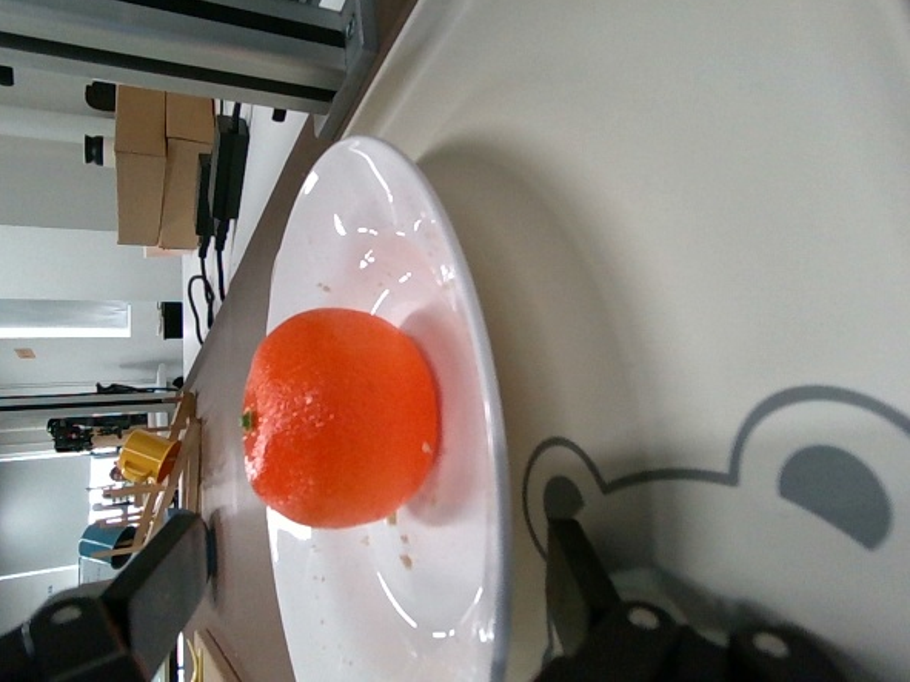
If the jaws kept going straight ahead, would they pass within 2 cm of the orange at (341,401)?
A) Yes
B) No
B)
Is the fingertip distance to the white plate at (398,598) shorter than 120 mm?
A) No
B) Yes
B)
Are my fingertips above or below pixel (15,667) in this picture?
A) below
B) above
B)
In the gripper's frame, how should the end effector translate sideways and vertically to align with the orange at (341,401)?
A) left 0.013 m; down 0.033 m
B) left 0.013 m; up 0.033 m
B)
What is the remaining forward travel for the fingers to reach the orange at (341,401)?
0.016 m
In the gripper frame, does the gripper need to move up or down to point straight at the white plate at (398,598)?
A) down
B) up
A)
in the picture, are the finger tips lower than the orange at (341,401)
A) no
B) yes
B)
